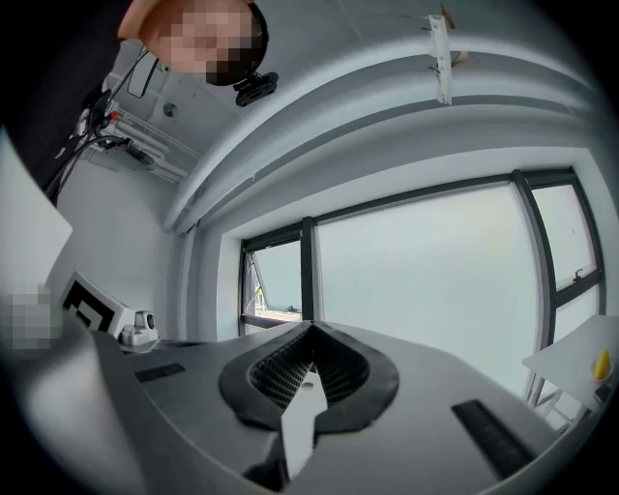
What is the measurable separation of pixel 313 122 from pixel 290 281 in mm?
1232

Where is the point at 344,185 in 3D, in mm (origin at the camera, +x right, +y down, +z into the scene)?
(179, -342, 755)

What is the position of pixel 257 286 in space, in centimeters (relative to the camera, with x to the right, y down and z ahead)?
(-62.1, 44.9, 158.6)

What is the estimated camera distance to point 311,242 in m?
1.076

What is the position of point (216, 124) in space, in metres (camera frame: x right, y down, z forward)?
(-1.224, -1.577, 1.331)

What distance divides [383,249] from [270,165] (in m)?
0.928

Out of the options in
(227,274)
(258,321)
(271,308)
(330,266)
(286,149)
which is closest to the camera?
(286,149)

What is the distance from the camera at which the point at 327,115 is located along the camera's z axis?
1.734 feet

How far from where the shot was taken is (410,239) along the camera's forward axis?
2.656 ft

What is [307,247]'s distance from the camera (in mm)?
1079

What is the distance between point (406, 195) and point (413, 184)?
0.313 feet

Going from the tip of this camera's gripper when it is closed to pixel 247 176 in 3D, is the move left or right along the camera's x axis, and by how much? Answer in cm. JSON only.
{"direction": "left", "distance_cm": 42.4}

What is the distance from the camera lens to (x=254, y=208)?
1119 mm

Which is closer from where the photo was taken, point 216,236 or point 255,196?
point 255,196

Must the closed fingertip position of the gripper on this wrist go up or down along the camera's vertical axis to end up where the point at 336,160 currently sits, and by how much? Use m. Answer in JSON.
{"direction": "up", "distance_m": 0.570}

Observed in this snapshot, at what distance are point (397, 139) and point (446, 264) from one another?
75.4cm

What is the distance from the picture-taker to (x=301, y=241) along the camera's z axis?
3.680 feet

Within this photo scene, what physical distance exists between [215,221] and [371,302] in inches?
70.27

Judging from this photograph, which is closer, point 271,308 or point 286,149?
point 286,149

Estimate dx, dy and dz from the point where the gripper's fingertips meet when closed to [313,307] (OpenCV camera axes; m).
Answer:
(0.019, 0.361, 0.850)

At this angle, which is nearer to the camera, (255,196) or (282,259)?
(255,196)

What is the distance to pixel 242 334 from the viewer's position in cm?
129.8

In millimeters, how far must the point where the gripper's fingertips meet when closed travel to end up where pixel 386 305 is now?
899

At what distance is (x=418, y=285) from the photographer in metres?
0.739

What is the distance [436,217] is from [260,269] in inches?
64.89

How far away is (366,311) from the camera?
866 mm

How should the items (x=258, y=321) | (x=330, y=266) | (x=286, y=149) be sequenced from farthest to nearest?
(x=258, y=321) → (x=330, y=266) → (x=286, y=149)
